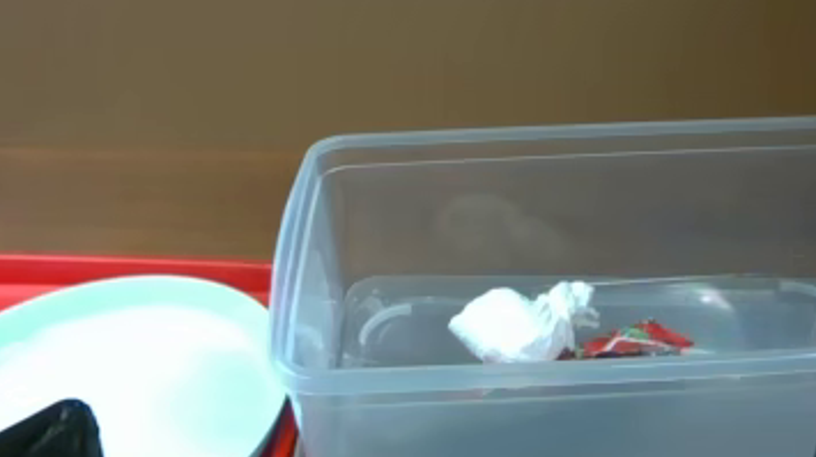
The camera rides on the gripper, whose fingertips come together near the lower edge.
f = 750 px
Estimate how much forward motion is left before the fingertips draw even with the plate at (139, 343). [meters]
0.243 metres

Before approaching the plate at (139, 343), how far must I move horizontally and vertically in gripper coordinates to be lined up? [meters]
left: 0.169 metres / down: 0.176 metres

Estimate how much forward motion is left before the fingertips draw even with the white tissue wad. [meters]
0.225 metres

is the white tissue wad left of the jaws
no

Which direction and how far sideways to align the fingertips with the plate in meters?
left: 0.169 metres

